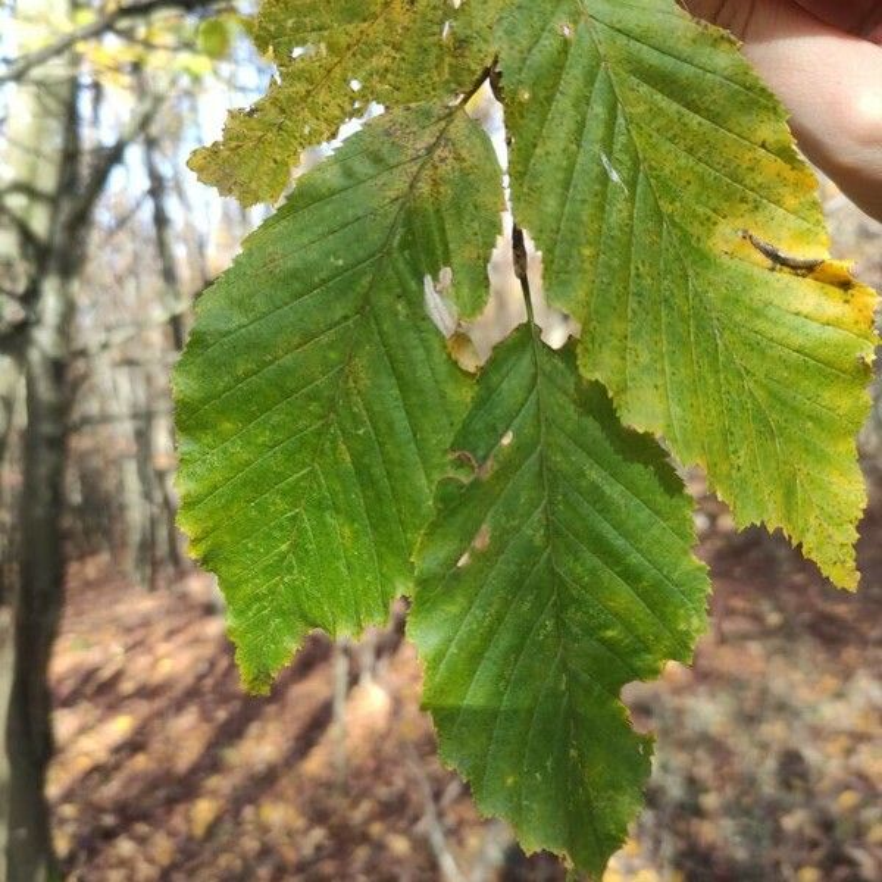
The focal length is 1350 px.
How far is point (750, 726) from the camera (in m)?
5.87
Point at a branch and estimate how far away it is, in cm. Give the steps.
Position in the image: (109, 166)
Edges: (68, 228), (158, 97)
Span in the image = sqrt((158 - 68)^2 + (228 - 97)^2) = 159 px
Real span: about 52.9 cm
Depth = focal length * real span / span in the image = 1350 * 52.9 / 159 = 449.2 cm
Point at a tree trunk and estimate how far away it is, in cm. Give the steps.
Position in the image: (37, 591)
Edges: (24, 878), (55, 282)
Span in the image = sqrt((55 - 24)^2 + (878 - 282)^2) = 597 px
Real span: about 207.8 cm
Depth = focal length * real span / span in the image = 1350 * 207.8 / 597 = 469.9 cm
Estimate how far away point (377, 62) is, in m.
1.51
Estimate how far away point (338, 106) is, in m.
1.52
